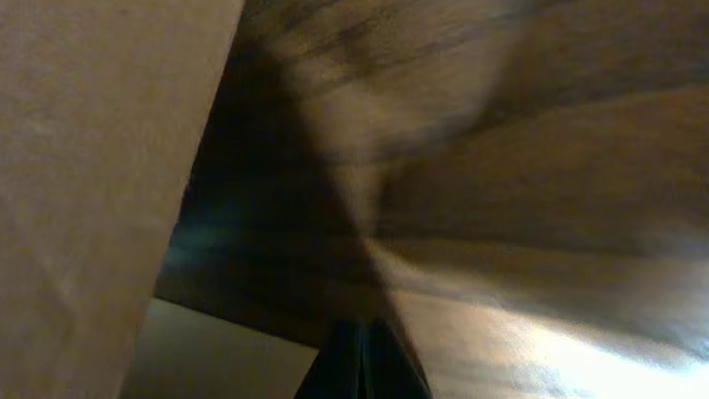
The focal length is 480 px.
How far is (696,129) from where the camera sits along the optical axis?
0.06m

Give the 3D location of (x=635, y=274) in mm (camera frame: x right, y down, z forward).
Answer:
(45, 12, 76)

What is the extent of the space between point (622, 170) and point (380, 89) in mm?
46

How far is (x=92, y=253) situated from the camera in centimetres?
6.5

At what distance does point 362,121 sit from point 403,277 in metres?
0.04

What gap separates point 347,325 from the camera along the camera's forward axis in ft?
0.29

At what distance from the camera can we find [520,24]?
71 millimetres

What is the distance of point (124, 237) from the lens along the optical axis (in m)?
0.07

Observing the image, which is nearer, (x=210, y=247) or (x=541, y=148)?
(x=541, y=148)

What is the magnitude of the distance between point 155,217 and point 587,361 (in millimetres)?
79

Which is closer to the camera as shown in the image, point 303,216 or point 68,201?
point 68,201

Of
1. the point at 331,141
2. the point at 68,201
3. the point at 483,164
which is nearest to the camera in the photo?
the point at 68,201

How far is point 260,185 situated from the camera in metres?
0.14

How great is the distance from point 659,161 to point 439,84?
37 mm

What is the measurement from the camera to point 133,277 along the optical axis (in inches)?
2.72

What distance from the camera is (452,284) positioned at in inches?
4.07

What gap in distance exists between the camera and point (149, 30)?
6.8 cm

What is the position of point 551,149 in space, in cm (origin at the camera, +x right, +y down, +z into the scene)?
(3.2, -0.8, 7.6)

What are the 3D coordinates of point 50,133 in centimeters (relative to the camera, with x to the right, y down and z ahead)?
(-3.8, -0.8, 6.1)

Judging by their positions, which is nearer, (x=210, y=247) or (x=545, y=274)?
(x=545, y=274)

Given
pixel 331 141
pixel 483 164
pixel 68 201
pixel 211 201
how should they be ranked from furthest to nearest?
pixel 211 201 > pixel 331 141 > pixel 483 164 > pixel 68 201

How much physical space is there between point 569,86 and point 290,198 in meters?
0.08

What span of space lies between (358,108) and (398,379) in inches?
2.16
